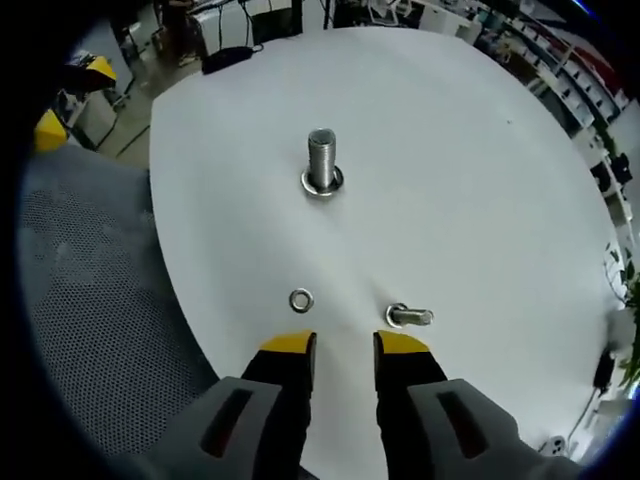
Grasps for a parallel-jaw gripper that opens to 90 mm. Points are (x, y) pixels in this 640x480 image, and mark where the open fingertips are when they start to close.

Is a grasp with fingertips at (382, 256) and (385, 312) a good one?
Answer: No

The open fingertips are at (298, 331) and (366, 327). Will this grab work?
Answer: No

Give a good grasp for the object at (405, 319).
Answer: [[378, 315], [438, 316]]

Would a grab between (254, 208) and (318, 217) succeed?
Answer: No

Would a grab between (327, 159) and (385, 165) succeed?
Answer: No

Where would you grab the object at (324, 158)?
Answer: [[295, 167], [347, 166]]

